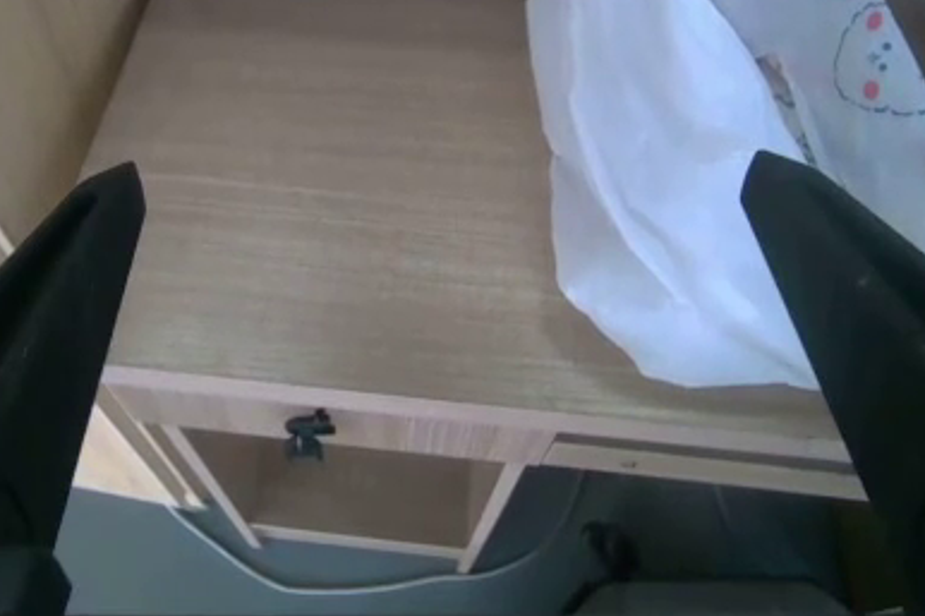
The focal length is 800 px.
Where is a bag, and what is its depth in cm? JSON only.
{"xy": [720, 51], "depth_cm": 36.5}
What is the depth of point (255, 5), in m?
0.565
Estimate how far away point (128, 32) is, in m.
0.572
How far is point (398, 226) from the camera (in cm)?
46.1
